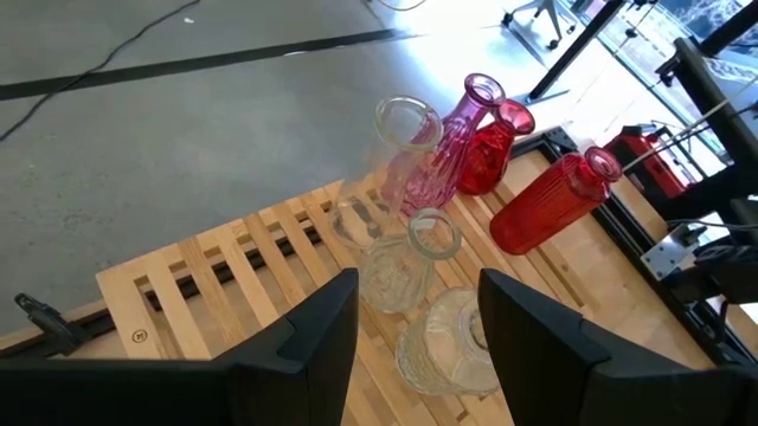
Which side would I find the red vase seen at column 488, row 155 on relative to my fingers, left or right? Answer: right
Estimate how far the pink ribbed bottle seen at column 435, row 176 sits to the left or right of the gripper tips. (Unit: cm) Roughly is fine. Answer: right: 4 cm
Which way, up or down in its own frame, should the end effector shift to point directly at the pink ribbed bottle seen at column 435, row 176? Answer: down
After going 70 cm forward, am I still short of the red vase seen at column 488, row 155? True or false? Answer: false
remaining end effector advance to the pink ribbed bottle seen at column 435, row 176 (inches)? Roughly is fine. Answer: around 10 in
